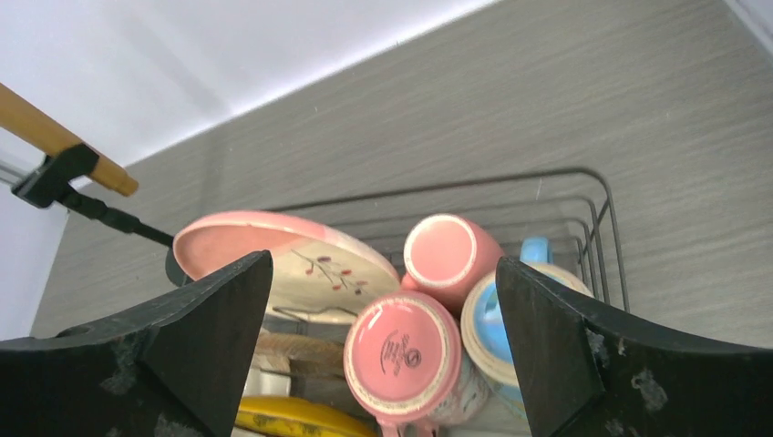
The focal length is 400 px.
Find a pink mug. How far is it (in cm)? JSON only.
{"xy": [417, 384], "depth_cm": 25.1}
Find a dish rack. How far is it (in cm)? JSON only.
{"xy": [551, 204], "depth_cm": 40.8}
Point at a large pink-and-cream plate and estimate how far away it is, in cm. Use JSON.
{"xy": [334, 273], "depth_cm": 34.8}
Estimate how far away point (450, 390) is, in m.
0.247
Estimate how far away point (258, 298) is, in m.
0.137
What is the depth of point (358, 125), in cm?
56.7
